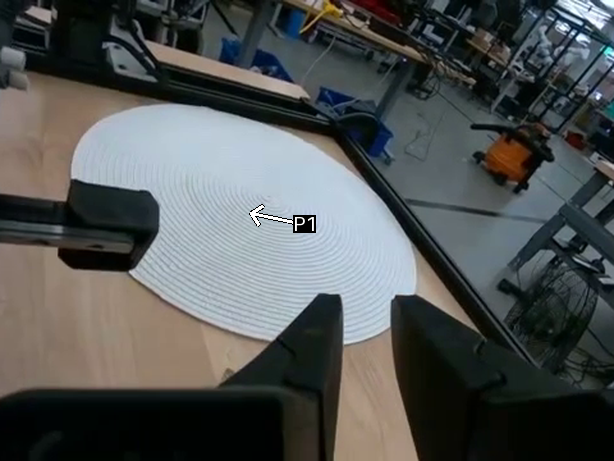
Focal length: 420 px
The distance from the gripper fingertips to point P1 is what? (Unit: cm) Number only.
32.4
